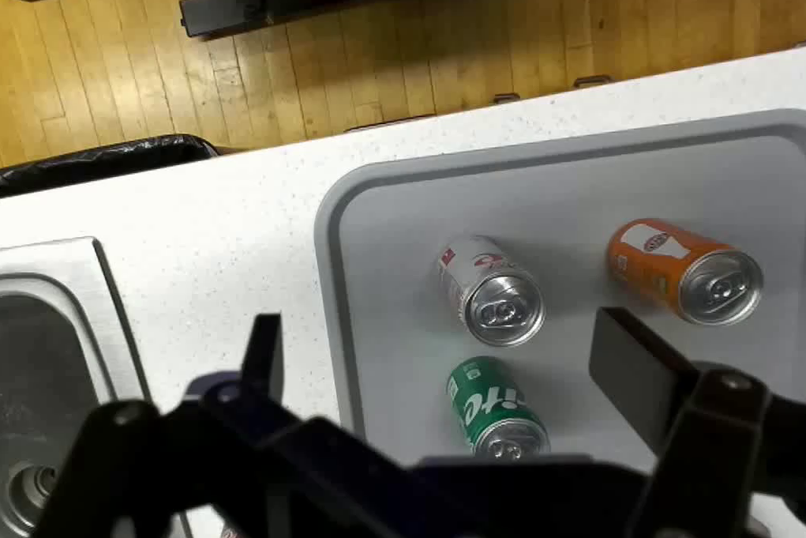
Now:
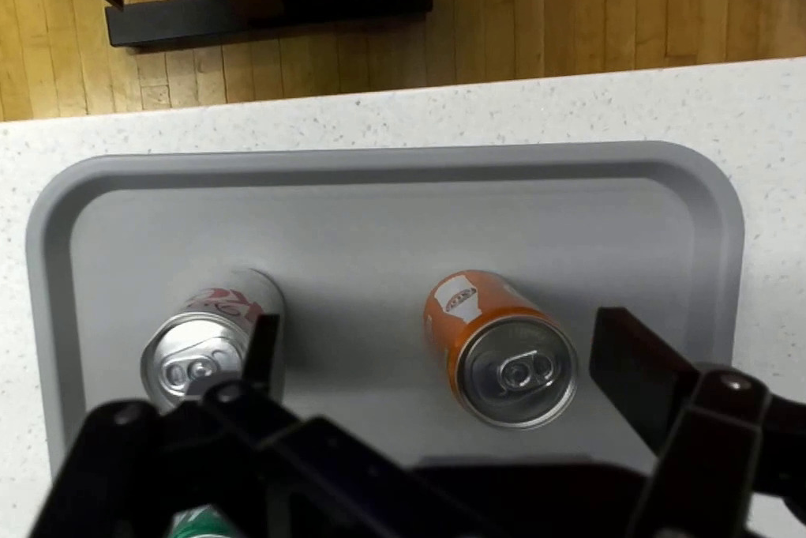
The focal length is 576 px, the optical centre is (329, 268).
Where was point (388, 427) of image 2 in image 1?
[580, 340]
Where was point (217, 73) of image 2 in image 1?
[283, 50]
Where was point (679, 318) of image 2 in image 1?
[798, 237]
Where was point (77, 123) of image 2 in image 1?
[339, 141]
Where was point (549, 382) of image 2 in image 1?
[741, 292]
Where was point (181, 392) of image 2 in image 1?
[491, 325]
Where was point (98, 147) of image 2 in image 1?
[356, 156]
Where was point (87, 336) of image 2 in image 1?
[352, 297]
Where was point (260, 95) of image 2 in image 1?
[325, 66]
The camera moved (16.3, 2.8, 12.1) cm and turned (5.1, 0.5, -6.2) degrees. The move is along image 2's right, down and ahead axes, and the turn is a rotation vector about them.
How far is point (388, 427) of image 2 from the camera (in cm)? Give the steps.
Same point in image 1: (580, 340)
Lens distortion: small
Corrected for the turn = (580, 340) rotated by (-5.1, -0.5, 6.2) degrees = (566, 419)
Parallax in x = 566 - 388 = 178 px
Pixels from centre = 566 - 329 = 237 px
Depth = (focal length · move right - pixels from centre · move ahead) / parallax = (576 · 16.3 - 237 · 12.1) / 178 = (9388.8 - 2867.7) / 178 = 6521.1 / 178 = 36.6 cm
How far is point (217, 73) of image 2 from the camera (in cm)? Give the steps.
Same point in image 1: (283, 50)
Lens distortion: small
Corrected for the turn = (283, 50) rotated by (-5.1, -0.5, 6.2) degrees = (300, 103)
Parallax in x = 300 - 217 = 83 px
Pixels from centre = 300 - 329 = -29 px
Depth = (focal length · move right - pixels from centre · move ahead) / parallax = (576 · 16.3 - (-29) · 12.1) / 83 = (9388.8 - (-350.9)) / 83 = 9739.7 / 83 = 117.3 cm
